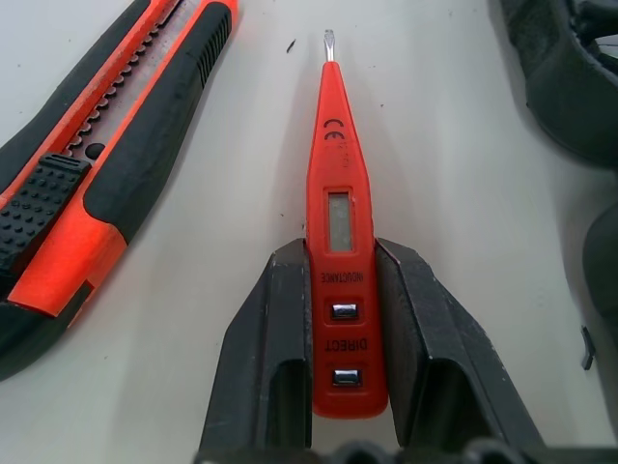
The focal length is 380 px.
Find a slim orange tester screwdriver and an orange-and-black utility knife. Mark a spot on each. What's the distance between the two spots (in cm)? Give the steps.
Slim orange tester screwdriver: pixel (341, 243), depth ≈ 8.8 cm
Orange-and-black utility knife: pixel (97, 185), depth ≈ 9.3 cm
Gap in the image plane ≈ 6.1 cm
Depth gap = 9.3 − 8.8 = 0.5 cm
Total distance = √(gap in the image plane² + depth gap²) = √(6.1² + 0.5²) = 6.1 cm
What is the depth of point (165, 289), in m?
0.097
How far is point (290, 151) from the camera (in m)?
0.116
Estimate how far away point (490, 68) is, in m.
0.134
